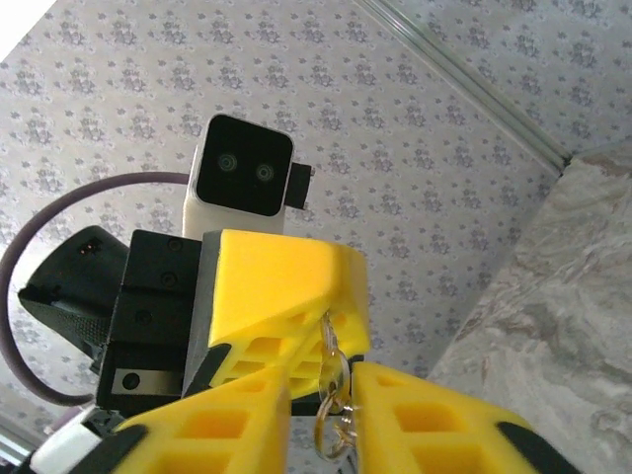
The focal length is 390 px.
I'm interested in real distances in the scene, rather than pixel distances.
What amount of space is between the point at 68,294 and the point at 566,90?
0.763 m

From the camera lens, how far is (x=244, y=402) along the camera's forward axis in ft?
0.238

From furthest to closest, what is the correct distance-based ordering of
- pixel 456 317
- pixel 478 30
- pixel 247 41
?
pixel 456 317, pixel 247 41, pixel 478 30

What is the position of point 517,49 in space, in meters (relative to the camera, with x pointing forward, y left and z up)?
(0.642, -0.336, 0.314)

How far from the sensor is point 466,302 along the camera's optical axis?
0.766 meters

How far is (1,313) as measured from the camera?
177 mm

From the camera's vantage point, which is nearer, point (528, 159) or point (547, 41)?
point (547, 41)

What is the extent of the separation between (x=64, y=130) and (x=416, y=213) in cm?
65.0

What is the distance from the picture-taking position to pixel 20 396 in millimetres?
647

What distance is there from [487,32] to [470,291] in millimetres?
474

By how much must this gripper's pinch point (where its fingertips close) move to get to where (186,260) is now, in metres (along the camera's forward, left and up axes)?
(0.060, 0.054, 0.026)

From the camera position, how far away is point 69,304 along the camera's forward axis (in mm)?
179

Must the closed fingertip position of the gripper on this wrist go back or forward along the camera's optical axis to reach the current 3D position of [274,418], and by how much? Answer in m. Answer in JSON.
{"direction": "back", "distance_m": 0.024}

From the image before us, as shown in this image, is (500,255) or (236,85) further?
(500,255)

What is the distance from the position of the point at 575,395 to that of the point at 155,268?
1.574ft

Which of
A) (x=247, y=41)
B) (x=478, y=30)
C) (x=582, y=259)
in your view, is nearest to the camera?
(x=582, y=259)

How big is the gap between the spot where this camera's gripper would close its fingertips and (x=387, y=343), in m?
0.682

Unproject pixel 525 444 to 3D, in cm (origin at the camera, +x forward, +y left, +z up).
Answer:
(5.8, -3.1, -3.1)

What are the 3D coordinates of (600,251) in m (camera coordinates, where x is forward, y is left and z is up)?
(0.529, -0.392, -0.021)

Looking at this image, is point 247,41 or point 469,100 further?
point 469,100

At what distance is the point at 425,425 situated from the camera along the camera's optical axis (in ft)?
0.239

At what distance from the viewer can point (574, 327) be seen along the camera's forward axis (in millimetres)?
487

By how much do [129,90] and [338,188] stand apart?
0.410 meters

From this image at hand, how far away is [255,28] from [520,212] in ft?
2.091

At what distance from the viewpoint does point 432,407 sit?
2.81 inches

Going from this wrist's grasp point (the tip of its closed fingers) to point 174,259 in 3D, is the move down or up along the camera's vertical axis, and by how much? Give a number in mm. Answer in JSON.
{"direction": "up", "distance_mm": 27}

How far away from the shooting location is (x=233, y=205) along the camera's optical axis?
0.530 feet
